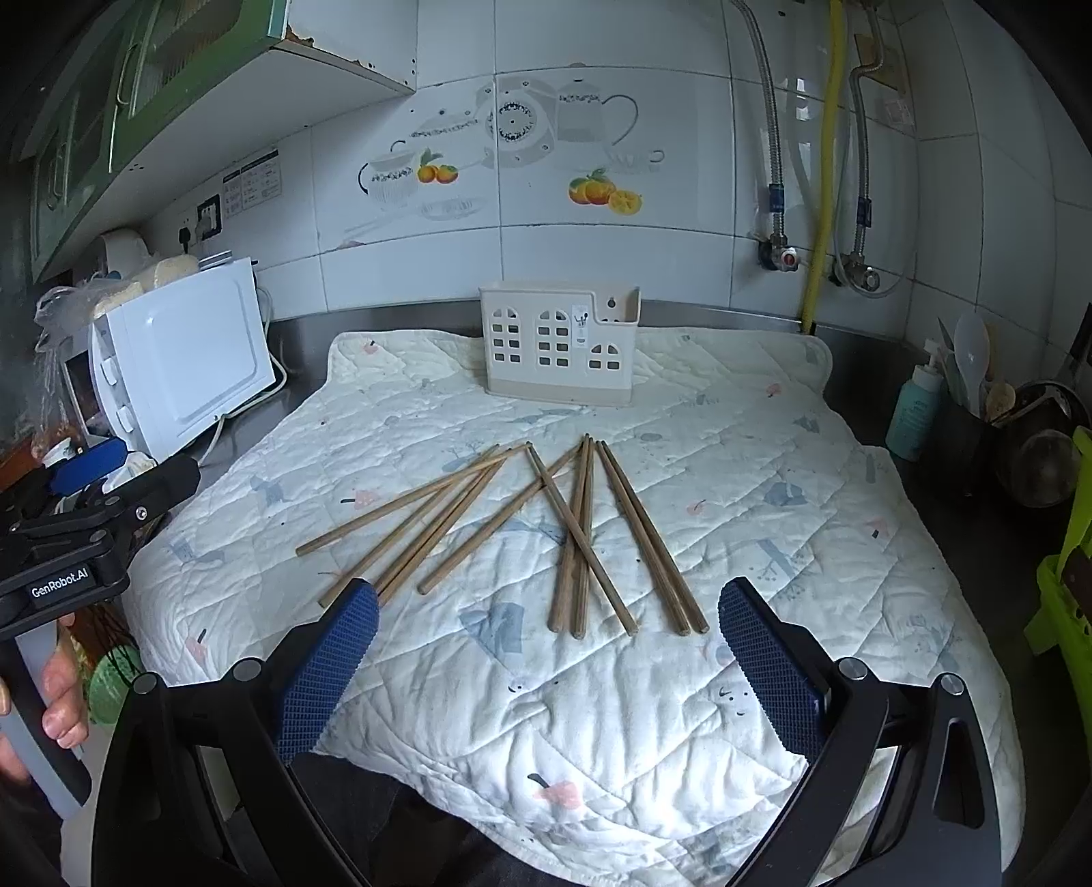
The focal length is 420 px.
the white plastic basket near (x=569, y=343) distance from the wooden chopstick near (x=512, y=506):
233 millimeters
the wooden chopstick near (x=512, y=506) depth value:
345 millimeters
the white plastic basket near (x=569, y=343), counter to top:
136 millimeters
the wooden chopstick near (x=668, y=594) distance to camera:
258 millimeters
